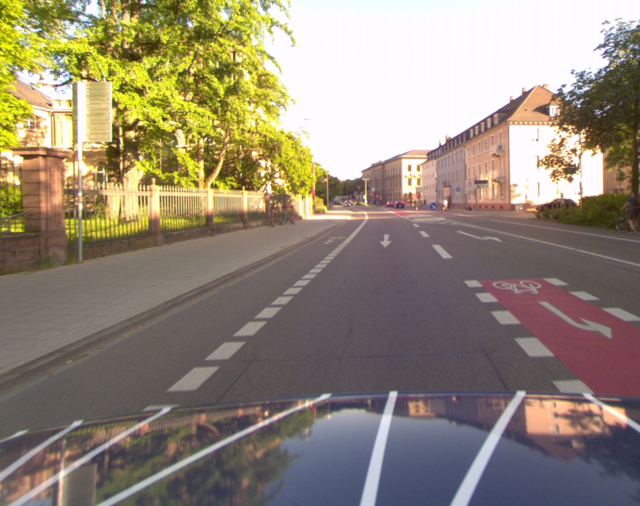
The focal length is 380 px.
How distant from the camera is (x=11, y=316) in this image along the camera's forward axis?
22.2 ft

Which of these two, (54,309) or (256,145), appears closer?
(54,309)

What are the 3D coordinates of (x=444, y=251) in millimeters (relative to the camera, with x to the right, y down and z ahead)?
(4025, -13, 11674)

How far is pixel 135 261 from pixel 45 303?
4.34m

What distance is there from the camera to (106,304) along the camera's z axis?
23.8ft

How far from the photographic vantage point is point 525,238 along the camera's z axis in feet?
45.6

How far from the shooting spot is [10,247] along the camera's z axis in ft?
31.1

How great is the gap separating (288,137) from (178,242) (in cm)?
1373

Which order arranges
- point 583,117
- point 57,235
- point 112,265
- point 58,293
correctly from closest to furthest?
point 58,293 → point 57,235 → point 112,265 → point 583,117

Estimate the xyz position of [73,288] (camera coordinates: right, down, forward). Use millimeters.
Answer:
(-4617, 603, 8602)

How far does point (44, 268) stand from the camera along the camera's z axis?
10.1 meters

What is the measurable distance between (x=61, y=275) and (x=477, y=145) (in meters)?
56.7

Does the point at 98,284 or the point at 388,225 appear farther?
the point at 388,225

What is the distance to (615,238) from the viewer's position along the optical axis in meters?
13.2

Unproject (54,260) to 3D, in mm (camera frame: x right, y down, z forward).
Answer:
(-5968, 57, 10277)

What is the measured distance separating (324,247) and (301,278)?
5.90 m

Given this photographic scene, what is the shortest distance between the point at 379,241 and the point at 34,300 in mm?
10678

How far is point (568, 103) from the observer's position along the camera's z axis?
49.7 feet

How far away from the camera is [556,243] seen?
12051 millimetres

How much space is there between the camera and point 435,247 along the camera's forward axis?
12870mm

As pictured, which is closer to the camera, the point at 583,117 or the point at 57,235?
the point at 57,235

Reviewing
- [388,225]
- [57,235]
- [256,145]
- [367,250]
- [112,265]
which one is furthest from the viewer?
[256,145]

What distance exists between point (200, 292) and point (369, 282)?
324 centimetres
